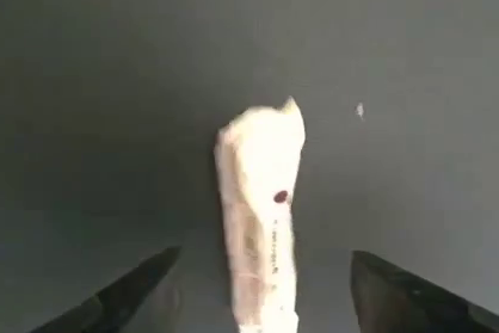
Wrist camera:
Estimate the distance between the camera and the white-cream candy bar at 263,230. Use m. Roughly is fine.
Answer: Maybe 0.12 m.
